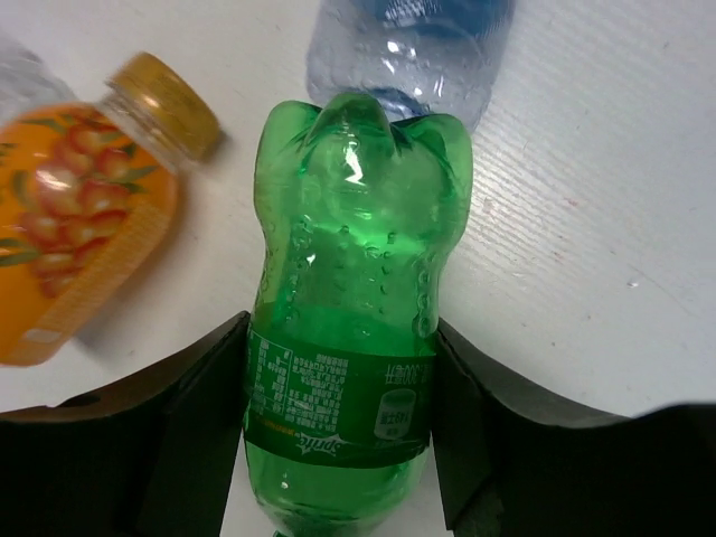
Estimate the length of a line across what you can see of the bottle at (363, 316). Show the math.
True size: about 5.0 cm
Opposite edges: (253, 311), (437, 320)
Size in pixels = sqrt((437 - 253)^2 + (320 - 311)^2) = 184 px
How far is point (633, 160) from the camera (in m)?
0.170
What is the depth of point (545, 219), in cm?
17.5
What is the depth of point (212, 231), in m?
0.193
